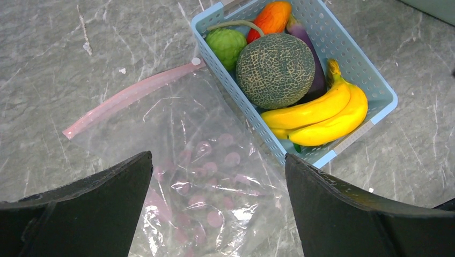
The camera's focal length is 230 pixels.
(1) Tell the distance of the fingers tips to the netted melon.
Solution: approx. 8.3 in
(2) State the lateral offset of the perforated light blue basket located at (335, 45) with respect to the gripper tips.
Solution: right by 7.6 in
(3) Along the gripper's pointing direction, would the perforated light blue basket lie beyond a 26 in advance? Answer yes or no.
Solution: no
